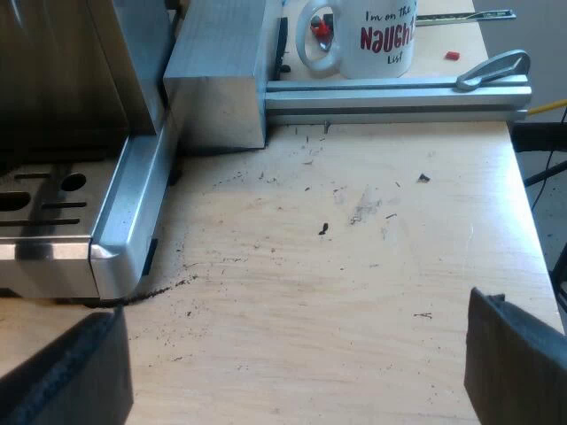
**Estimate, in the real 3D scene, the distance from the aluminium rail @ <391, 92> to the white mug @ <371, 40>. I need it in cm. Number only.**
6.0

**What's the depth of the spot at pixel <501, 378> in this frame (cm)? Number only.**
9.3

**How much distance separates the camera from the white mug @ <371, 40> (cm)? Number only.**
51.2

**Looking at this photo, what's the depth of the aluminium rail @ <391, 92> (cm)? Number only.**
49.0

